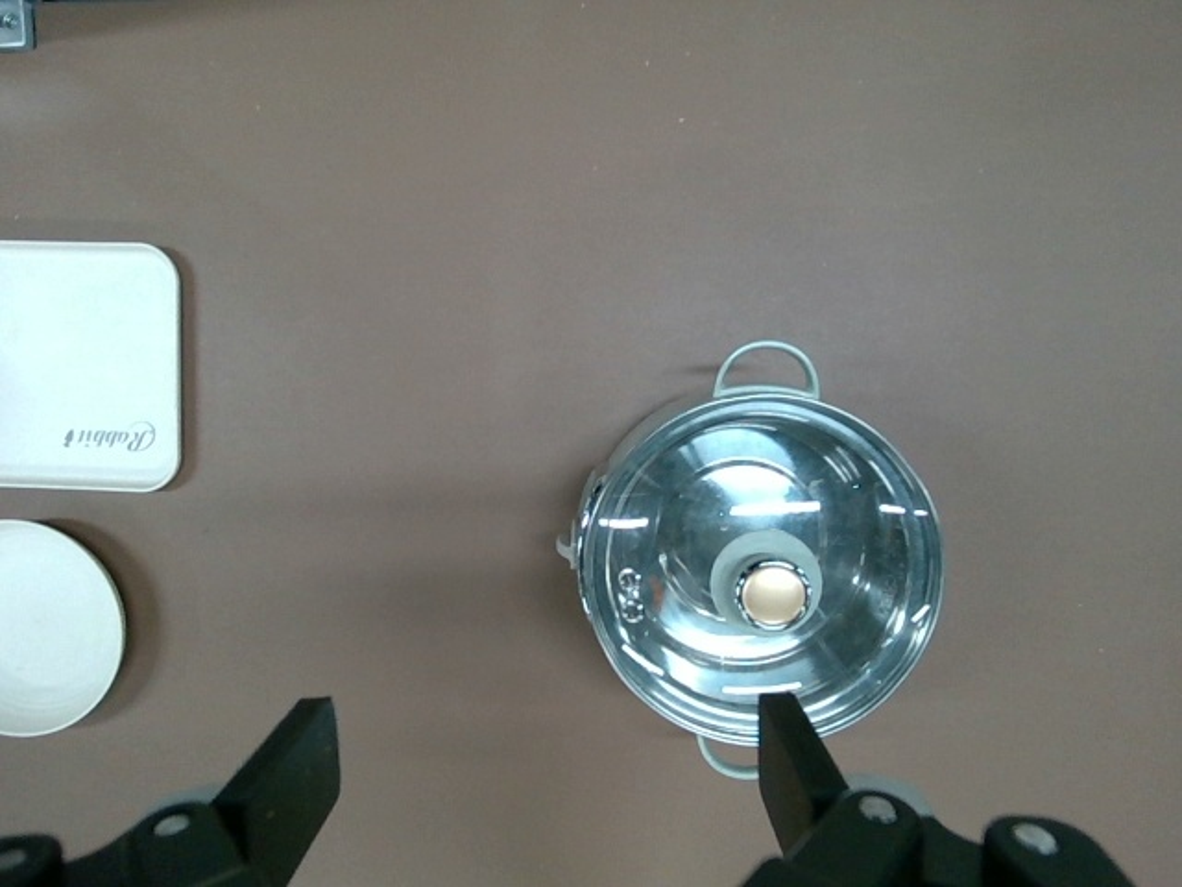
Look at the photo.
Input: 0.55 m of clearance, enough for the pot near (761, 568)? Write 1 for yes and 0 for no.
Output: 1
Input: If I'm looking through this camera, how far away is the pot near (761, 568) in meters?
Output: 0.439 m
